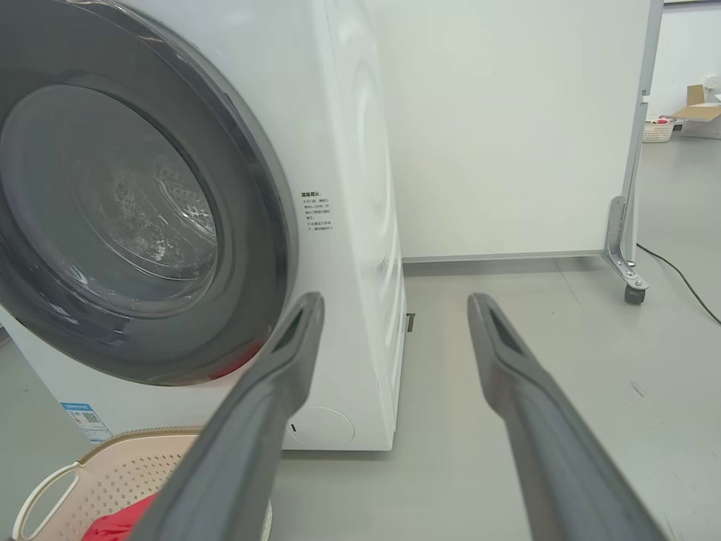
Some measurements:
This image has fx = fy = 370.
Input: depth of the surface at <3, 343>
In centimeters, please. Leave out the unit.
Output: 119.3
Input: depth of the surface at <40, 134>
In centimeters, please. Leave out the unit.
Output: 42.9
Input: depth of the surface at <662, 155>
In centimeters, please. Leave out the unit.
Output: 198.6
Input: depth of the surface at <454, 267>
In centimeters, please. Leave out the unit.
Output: 118.8
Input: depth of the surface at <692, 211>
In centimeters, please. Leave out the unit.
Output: 127.8
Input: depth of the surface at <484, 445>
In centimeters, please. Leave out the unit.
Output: 59.1
